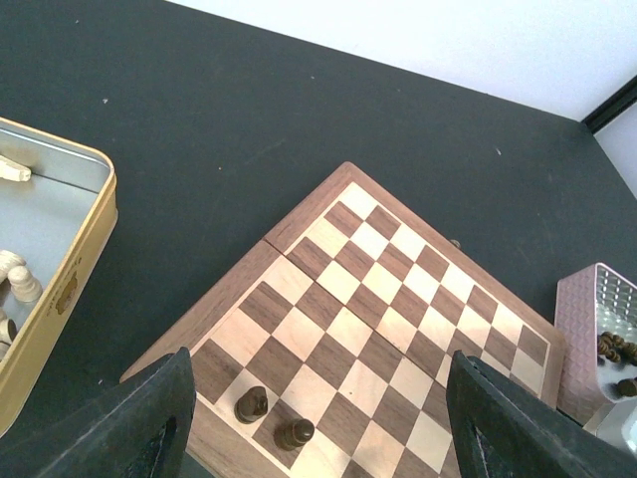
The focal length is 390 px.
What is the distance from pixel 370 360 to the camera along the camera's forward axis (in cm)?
29.4

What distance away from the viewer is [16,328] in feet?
0.78

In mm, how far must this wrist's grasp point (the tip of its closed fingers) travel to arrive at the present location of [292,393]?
180

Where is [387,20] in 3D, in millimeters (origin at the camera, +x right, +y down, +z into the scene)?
(97, -317, 556)

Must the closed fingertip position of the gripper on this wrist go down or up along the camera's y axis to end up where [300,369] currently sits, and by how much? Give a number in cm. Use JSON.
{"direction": "down", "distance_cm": 5.6}

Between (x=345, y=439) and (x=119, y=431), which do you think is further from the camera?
(x=345, y=439)

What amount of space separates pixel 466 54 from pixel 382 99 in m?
0.20

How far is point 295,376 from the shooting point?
26.7 centimetres

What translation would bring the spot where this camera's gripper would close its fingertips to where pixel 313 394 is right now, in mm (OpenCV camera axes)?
(-5, 71, 170)

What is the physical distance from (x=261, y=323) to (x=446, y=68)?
1.838 feet

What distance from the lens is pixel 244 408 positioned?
0.23 meters

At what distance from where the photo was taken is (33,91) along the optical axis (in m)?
0.34

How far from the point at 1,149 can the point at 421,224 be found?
1.159 ft

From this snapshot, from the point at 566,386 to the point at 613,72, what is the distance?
0.64 metres

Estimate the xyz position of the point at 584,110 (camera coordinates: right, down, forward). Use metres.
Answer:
(0.532, -0.265, 0.777)

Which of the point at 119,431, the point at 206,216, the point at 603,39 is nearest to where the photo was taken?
the point at 119,431

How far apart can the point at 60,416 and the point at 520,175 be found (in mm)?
595

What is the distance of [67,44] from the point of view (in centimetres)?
37.7

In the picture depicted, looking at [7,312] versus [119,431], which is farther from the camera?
[7,312]

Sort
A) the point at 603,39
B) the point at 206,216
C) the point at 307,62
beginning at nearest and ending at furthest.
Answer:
the point at 206,216 → the point at 307,62 → the point at 603,39

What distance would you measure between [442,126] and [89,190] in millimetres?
453

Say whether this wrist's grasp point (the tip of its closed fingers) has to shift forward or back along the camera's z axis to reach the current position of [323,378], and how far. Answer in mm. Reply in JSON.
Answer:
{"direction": "forward", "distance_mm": 178}

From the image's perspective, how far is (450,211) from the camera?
463mm

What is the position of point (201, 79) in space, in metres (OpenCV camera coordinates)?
(-0.128, -0.176, 0.421)

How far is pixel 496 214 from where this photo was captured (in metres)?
0.49

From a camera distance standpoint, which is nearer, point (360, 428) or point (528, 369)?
point (360, 428)

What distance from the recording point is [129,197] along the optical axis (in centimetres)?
31.7
